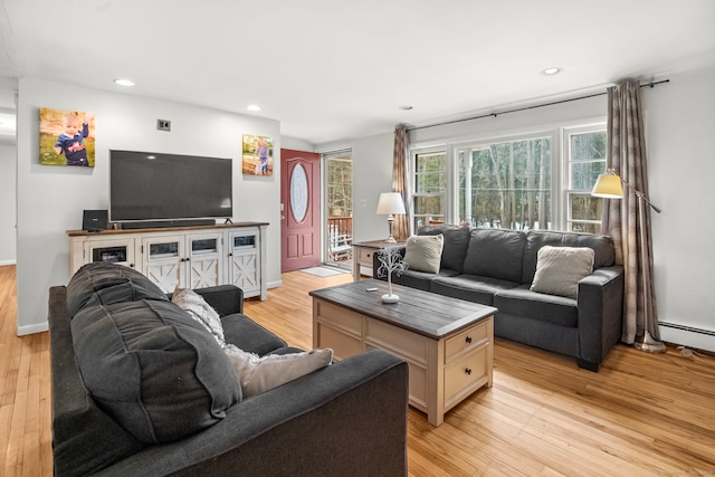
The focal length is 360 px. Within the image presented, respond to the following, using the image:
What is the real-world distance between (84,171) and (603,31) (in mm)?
4561

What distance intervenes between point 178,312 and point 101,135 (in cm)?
349

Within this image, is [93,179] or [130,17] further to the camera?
[93,179]

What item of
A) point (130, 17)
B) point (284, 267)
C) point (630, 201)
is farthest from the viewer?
point (284, 267)

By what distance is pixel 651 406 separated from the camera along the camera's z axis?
7.18ft

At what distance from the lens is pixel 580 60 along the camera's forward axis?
2861mm

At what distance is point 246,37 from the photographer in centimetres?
250

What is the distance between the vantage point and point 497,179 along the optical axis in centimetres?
438

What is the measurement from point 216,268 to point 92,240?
120 cm

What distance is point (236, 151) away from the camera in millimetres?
4660

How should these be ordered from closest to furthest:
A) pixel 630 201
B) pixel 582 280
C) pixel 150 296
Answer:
1. pixel 150 296
2. pixel 582 280
3. pixel 630 201

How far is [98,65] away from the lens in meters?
3.00

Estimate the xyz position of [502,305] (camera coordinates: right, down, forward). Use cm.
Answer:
(122, 57, 307)

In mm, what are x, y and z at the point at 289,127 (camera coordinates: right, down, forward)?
(-1019, -1668, 5480)

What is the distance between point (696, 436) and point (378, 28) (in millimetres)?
2955

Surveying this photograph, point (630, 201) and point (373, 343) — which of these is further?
point (630, 201)

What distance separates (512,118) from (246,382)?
4.13 m

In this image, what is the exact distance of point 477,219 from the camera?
4605 millimetres

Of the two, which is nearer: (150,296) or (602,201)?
(150,296)

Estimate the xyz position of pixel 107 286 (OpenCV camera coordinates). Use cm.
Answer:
(-92, 18, 134)

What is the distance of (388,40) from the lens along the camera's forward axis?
2.54m

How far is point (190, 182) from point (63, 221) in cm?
123

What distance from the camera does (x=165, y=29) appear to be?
2396mm
